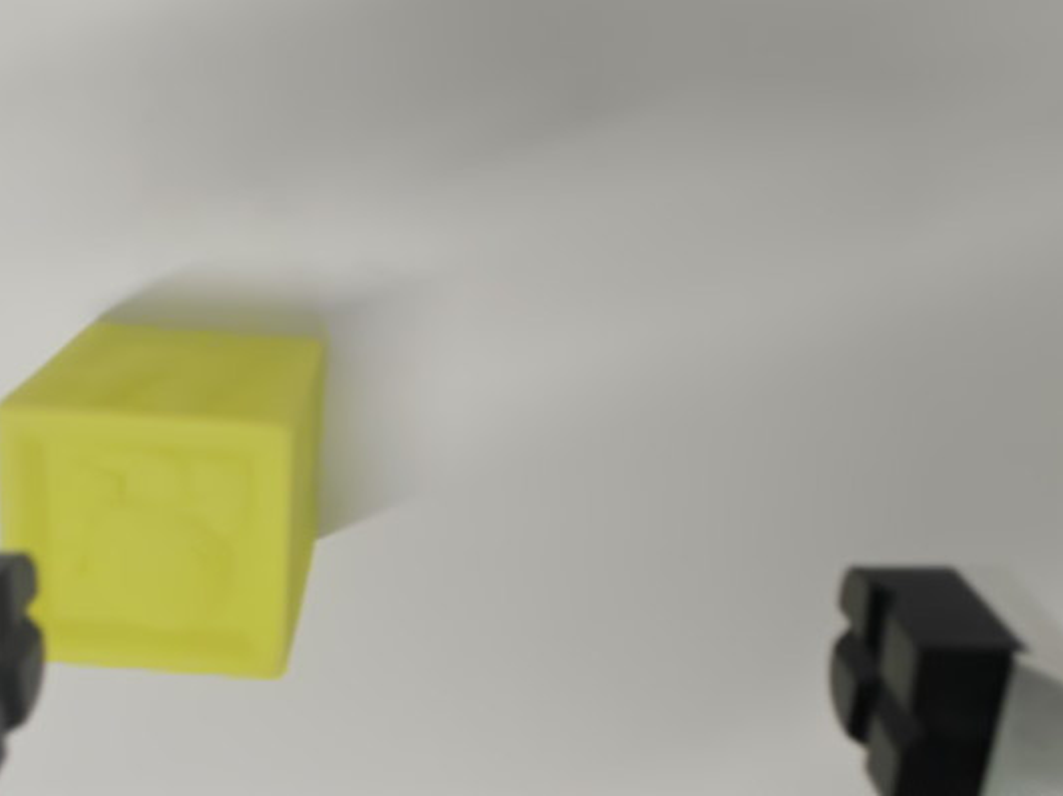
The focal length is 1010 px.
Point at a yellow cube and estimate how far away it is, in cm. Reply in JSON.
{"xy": [171, 506], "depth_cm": 19.2}
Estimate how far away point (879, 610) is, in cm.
10.3
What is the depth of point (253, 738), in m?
0.260
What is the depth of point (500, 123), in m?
0.219
